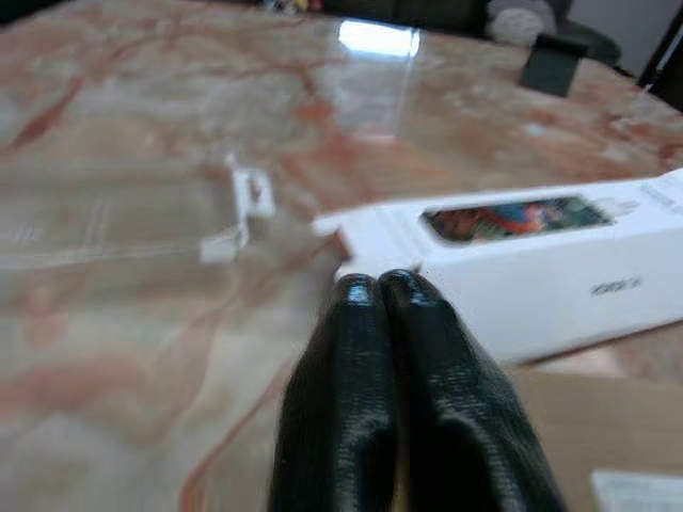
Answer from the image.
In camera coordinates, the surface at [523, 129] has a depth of 47.3 cm.
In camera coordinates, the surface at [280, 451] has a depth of 6.2 cm.
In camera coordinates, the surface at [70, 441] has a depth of 16.4 cm.
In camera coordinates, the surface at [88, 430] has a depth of 16.8 cm.
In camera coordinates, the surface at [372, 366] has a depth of 6.5 cm.
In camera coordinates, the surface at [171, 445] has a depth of 16.8 cm.
